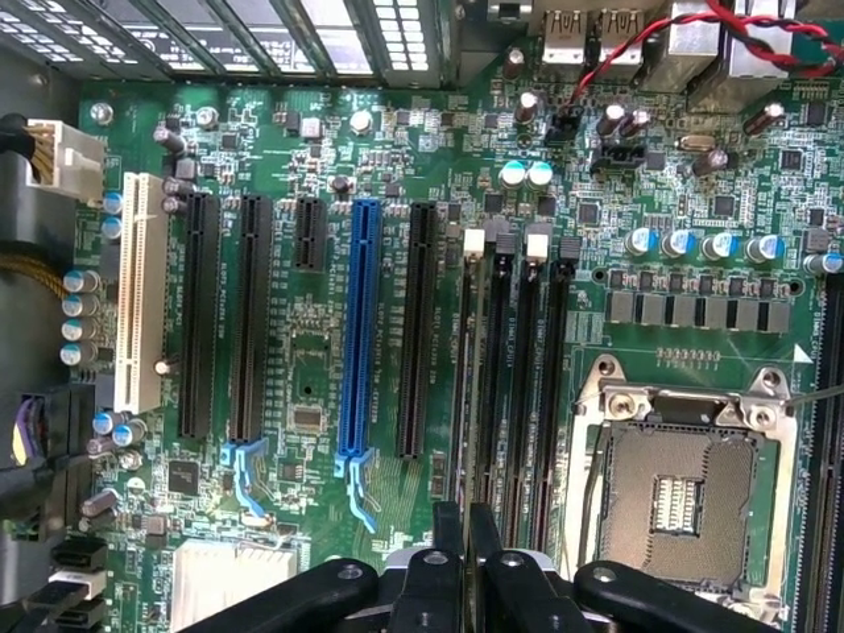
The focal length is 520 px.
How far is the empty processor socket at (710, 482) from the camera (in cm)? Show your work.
Real size: about 7.7 cm
Edges: (568, 470), (790, 489)
Apparent size = sqrt((790 - 568)^2 + (489 - 470)^2) = 223 px
Depth = focal length * real size / apparent size = 520 * 7.7 / 223 = 18.0 cm
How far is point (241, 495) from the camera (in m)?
0.182
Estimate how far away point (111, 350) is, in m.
0.200
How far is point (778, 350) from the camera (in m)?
0.180
